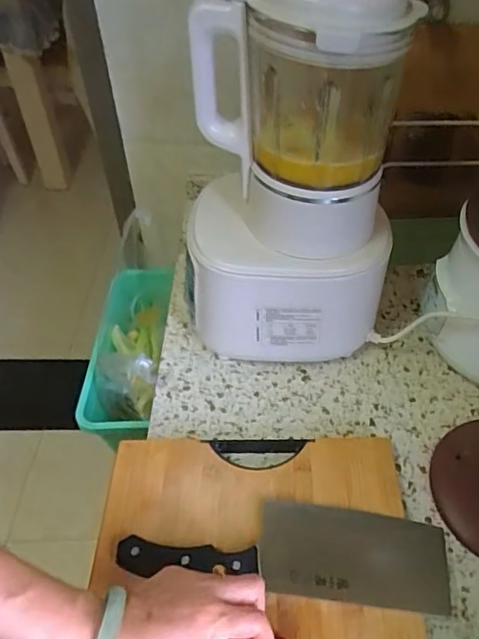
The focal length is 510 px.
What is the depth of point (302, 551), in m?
0.461
